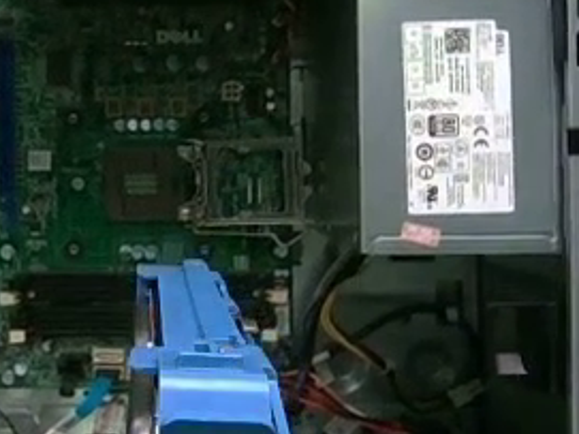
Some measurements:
Input: Is the separation between the motherboard at (80,155) and the camera under 200 mm?
Output: no
Input: Let me know the depth of the spot at (449,268).
Output: 511 mm
Input: From this vantage point, how far off is the blue carrier at (206,415)?
Output: 127 mm
Input: Say the depth of the spot at (127,304).
Output: 476 mm
Input: Is it the spot at (308,101) or the spot at (374,208) that's farther from the camera?
Output: the spot at (308,101)
